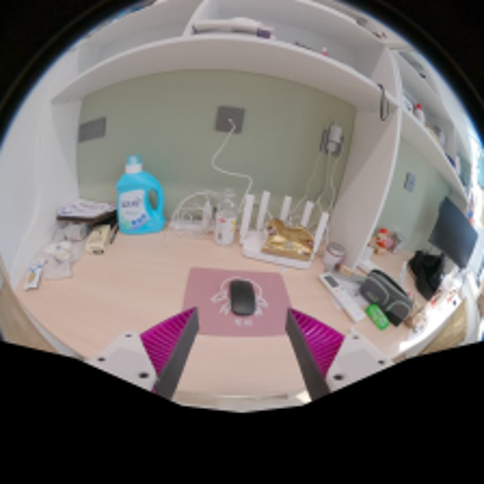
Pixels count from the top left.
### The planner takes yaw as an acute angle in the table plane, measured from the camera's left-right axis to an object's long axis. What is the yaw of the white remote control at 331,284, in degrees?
72

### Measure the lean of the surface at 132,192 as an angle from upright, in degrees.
4

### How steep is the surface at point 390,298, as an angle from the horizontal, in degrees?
78

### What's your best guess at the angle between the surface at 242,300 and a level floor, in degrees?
4

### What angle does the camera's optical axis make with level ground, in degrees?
32

